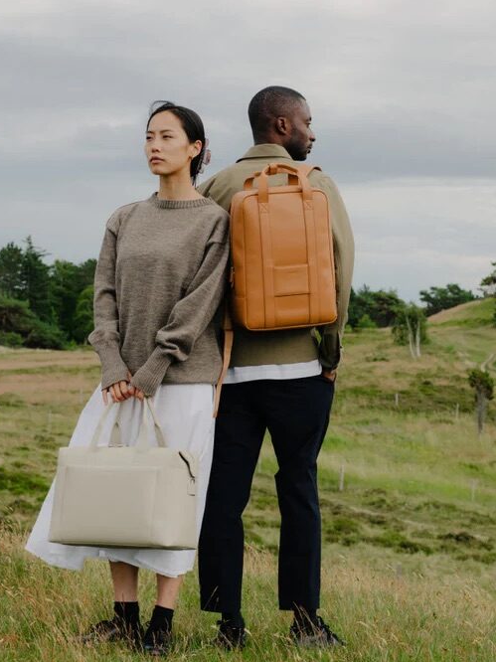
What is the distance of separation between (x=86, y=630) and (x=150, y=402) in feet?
3.77

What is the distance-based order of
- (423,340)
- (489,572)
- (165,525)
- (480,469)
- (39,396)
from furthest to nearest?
1. (423,340)
2. (39,396)
3. (480,469)
4. (489,572)
5. (165,525)

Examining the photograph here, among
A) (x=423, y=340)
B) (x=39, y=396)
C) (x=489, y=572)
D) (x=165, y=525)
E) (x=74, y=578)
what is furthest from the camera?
(x=423, y=340)

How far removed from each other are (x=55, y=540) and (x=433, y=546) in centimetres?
1923

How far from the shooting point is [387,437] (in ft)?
131

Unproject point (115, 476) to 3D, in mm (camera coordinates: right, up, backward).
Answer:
(-531, -585, -3986)

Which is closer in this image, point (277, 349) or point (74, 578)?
point (277, 349)

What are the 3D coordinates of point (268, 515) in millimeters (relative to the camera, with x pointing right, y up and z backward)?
(510, -4505, -24276)

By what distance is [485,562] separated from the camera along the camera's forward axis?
2091 cm

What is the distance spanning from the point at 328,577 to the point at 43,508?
3.88 metres

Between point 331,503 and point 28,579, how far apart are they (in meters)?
22.0

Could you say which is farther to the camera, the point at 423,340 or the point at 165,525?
the point at 423,340

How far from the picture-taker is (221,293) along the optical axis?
4.28 meters

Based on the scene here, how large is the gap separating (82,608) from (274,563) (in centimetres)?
507

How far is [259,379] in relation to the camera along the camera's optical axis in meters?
4.45

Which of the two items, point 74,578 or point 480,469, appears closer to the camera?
point 74,578

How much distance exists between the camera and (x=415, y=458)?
35908 mm

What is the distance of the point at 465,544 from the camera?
73.7 feet

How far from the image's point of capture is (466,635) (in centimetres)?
472

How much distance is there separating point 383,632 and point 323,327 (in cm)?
144

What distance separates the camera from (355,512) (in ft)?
84.3

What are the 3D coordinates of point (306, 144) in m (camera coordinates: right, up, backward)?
(0.28, 0.88, -4.71)

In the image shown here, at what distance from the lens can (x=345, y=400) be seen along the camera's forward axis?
49.6m
